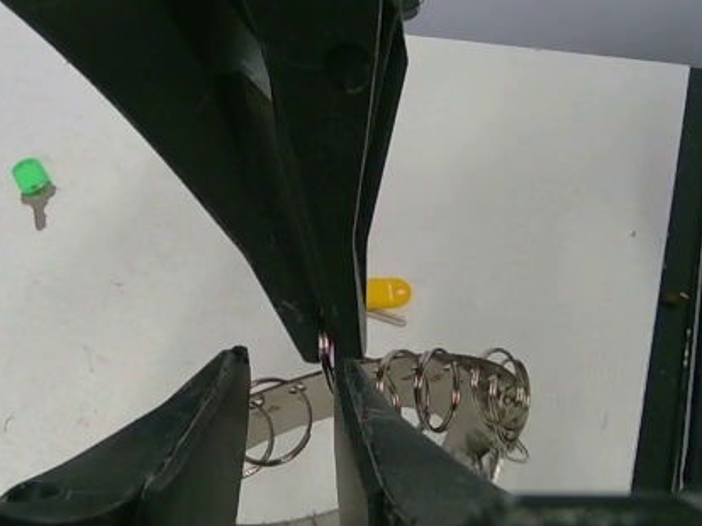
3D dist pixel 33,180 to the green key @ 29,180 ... 0.3 cm
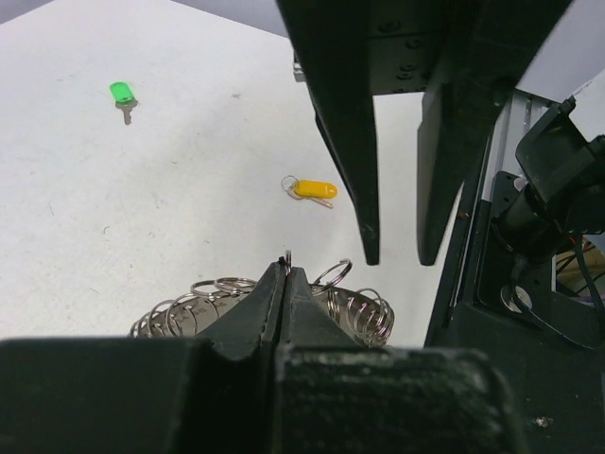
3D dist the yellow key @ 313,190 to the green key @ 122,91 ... 29.0 cm
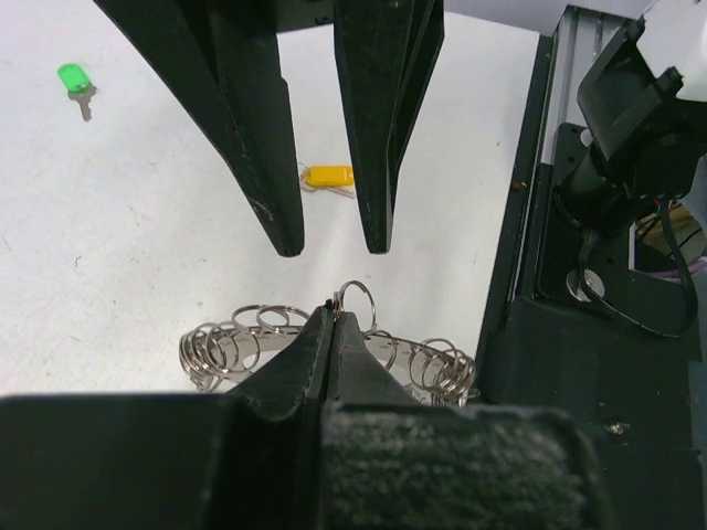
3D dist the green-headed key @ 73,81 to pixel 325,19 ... 40.8 cm
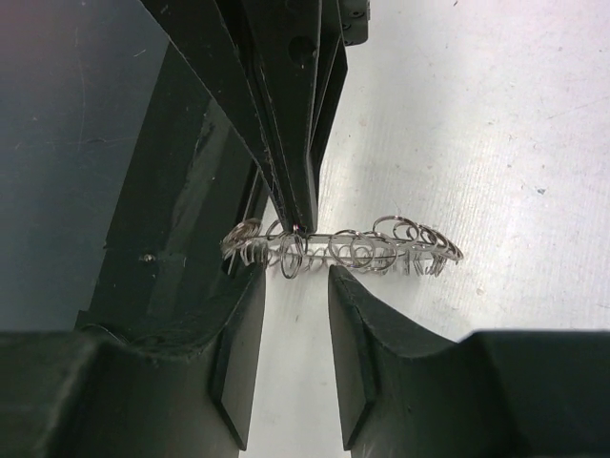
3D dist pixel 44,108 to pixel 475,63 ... 46.2 cm
